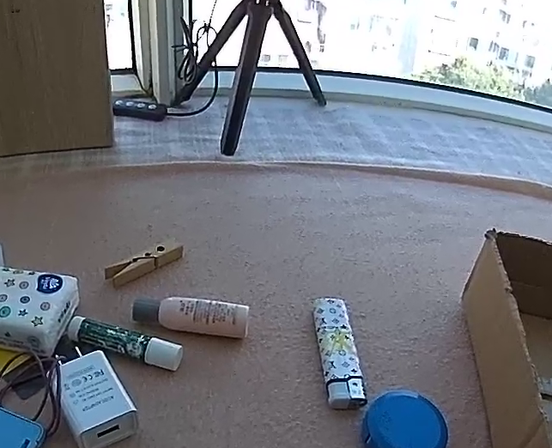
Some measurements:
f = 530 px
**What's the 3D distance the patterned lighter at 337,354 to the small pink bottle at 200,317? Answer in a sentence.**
Measured point to point, the patterned lighter at 337,354 and the small pink bottle at 200,317 are 8.6 cm apart.

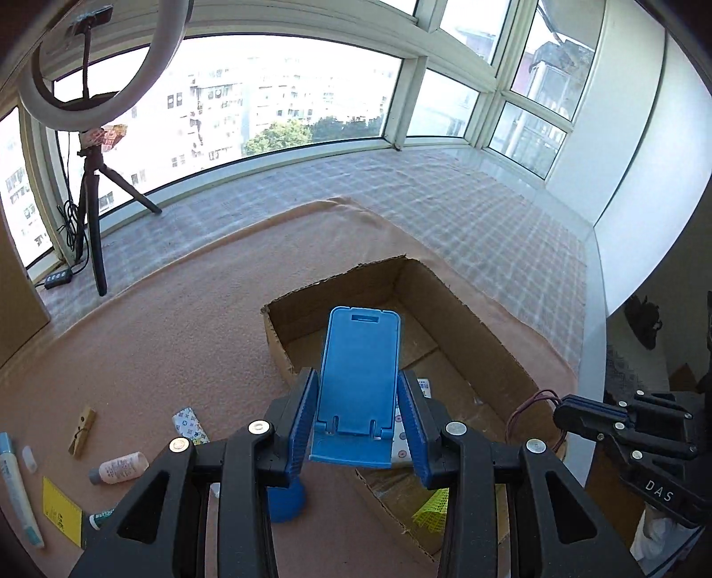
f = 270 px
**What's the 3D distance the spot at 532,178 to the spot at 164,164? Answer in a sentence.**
Measured point to point, the spot at 532,178 and the spot at 164,164 are 146.9 cm apart.

